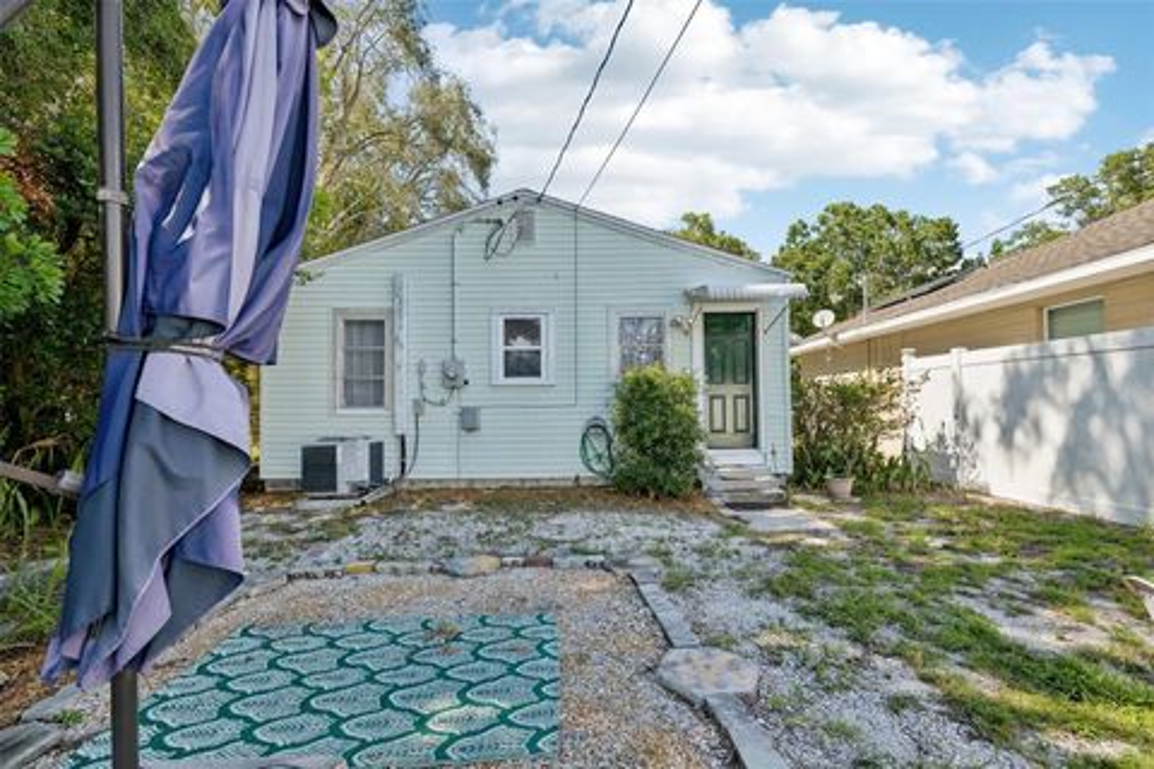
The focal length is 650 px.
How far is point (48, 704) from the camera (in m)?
2.746
